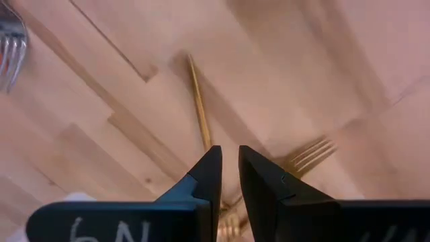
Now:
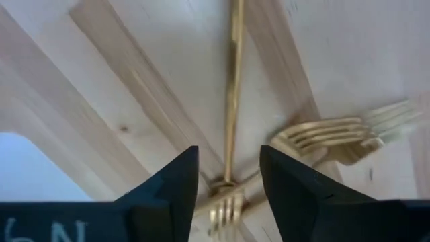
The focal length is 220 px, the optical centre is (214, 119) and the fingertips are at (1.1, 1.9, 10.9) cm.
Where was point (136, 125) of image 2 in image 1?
[155, 177]
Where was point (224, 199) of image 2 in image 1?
[224, 219]
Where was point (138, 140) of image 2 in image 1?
[158, 187]
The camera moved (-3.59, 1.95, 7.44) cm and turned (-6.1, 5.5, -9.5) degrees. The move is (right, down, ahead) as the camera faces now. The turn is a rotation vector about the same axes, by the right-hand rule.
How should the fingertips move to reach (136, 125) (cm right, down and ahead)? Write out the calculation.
In image 1: (155, 177)
Lens distortion: small
Corrected for the turn = (155, 177) rotated by (6.1, -5.5, 9.5) degrees = (126, 142)
Disparity in y = 142 - 125 = 17 px
Pixels from centre = 142 - 119 = 23 px
Depth = (focal length * move down - pixels from centre * move ahead) / disparity = (220 * 1.95 - 23 * 7.44) / 17 = (429 - 171.12) / 17 = 257.88 / 17 = 15.2 cm
Right of the camera = (x - centre x) * depth / focal length = (136 - 214) * 15.2 / 220 = -5.4 cm
Down from the camera = (y - centre y) * depth / focal length = (125 - 119) * 15.2 / 220 = 0.4 cm
Offset = (right, down, depth) - fingertips = (-5.4, 0.4, 15.2) - (1.1, 1.9, 10.9) = (-6.5, -1.5, 4.3) cm
Between the fingers? no
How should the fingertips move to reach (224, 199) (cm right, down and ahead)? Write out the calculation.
In image 1: (224, 219)
Lens distortion: small
Corrected for the turn = (224, 219) rotated by (6.1, -5.5, 9.5) degrees = (189, 191)
Disparity in x = 189 - 224 = -35 px
Pixels from centre = 189 - 214 = -25 px
Depth = (focal length * move right - pixels from centre * move ahead) / disparity = (220 * (-3.59) - (-25) * 7.44) / (-35) = (-789.8 - (-186)) / (-35) = -603.8 / (-35) = 17.3 cm
Right of the camera = (x - centre x) * depth / focal length = (224 - 214) * 17.3 / 220 = 0.8 cm
Down from the camera = (y - centre y) * depth / focal length = (199 - 119) * 17.3 / 220 = 6.3 cm
Offset = (right, down, depth) - fingertips = (0.8, 6.3, 17.3) - (1.1, 1.9, 10.9) = (-0.3, 4.4, 6.4) cm
Between the fingers? no
